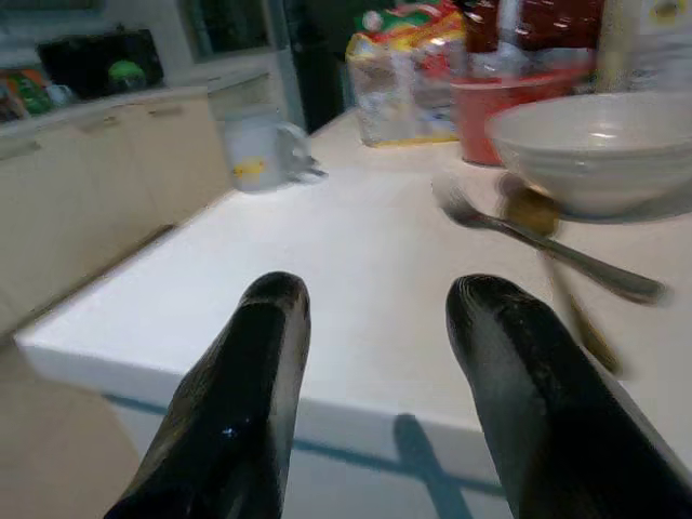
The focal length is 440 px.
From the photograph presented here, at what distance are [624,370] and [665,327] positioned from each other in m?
0.039

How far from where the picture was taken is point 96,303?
322mm

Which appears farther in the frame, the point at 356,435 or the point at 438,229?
the point at 438,229

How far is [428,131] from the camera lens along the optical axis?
0.546 m

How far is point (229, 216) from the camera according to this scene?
0.437m

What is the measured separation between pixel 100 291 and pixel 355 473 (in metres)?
0.234

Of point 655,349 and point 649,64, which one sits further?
point 649,64

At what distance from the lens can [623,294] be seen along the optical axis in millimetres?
234

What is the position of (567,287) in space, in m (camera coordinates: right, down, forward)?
(0.124, 0.019, 0.246)

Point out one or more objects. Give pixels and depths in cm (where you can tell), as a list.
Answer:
- metal fork (551, 254): 27.8 cm
- white mug (260, 150): 46.4 cm
- pale ceramic bowl (600, 146)

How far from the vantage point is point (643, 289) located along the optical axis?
233mm

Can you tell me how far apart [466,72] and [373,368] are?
16.29 inches

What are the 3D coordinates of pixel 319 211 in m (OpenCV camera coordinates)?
(-0.025, -0.040, 0.415)

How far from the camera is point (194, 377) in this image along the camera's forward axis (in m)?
0.067

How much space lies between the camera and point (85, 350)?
270 mm

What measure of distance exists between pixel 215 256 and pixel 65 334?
11.8cm

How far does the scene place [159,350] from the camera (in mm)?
258

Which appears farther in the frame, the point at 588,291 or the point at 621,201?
the point at 621,201
